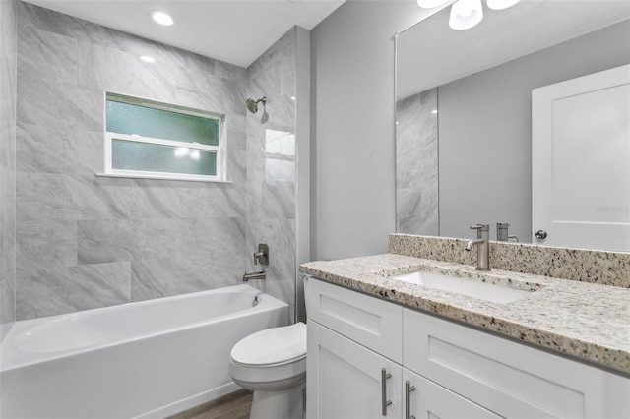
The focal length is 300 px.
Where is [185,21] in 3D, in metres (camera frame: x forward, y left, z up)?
(2.15, 0.92, 1.35)

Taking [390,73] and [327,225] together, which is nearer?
[390,73]

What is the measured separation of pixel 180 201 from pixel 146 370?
1.29m

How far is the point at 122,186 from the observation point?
2295mm

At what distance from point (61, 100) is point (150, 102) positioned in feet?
1.88

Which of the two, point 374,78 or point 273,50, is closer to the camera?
point 374,78

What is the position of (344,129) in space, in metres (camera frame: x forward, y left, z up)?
(1.99, -0.19, 0.53)

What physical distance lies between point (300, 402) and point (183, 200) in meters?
1.78

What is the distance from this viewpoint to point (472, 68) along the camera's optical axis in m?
1.34

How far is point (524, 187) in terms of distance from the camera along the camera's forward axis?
1159 mm

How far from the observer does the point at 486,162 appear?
128cm

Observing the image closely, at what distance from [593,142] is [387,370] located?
1.00 metres

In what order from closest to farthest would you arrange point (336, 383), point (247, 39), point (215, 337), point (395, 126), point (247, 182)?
point (336, 383) → point (395, 126) → point (215, 337) → point (247, 39) → point (247, 182)

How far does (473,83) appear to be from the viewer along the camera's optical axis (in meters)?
1.33

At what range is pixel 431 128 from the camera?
4.89 ft

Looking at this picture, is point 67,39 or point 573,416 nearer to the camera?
point 573,416

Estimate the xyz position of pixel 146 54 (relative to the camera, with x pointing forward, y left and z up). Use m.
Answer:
(2.38, 1.34, 1.23)

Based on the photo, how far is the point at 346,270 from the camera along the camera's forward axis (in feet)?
3.82

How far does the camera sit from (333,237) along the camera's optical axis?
6.91 ft

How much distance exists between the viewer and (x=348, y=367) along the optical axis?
108 cm

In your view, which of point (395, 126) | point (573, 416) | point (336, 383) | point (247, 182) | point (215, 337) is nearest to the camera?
point (573, 416)

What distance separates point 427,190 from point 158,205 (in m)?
2.06

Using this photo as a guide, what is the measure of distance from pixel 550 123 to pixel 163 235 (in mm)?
2553
